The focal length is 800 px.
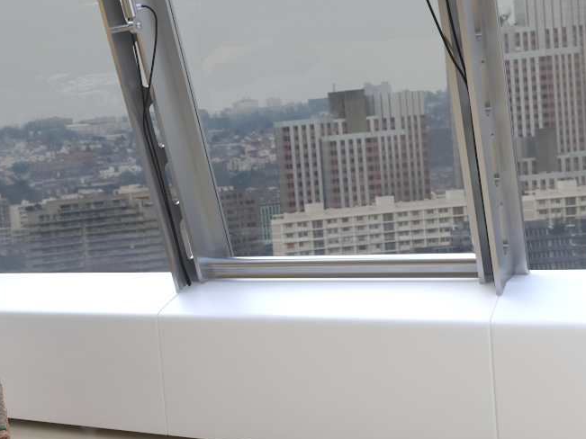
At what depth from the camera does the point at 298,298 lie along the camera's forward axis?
358 cm

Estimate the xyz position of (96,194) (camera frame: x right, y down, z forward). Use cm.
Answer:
(-107, -13, 430)

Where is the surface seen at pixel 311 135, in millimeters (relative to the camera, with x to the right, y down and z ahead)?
(86, -385, 3649)

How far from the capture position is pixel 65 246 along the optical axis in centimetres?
455

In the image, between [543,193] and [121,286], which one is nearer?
[543,193]

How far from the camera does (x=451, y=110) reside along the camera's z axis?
3.35 metres

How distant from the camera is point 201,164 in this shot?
3904mm

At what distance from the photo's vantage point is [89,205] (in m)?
4.35

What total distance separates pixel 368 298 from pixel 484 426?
700 millimetres

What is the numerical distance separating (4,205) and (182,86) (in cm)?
154

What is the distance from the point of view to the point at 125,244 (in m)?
4.36

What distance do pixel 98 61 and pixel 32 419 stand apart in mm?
1888

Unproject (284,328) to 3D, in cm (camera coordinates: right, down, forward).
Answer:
(-4, 47, 345)

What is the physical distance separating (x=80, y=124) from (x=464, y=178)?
2.07 m

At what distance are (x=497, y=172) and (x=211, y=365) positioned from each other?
4.97ft

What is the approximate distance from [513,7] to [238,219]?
166cm

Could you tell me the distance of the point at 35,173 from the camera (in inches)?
174

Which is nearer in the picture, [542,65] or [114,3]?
[542,65]

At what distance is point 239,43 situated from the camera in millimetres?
3611

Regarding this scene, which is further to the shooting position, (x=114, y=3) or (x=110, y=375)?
(x=110, y=375)

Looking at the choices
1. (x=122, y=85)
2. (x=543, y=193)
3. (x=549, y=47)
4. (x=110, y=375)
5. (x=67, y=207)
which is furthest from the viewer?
(x=67, y=207)

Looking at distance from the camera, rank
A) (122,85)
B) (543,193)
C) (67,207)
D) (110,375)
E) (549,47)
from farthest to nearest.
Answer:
(67,207) > (110,375) > (122,85) > (543,193) > (549,47)

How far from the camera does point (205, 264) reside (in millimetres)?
3964
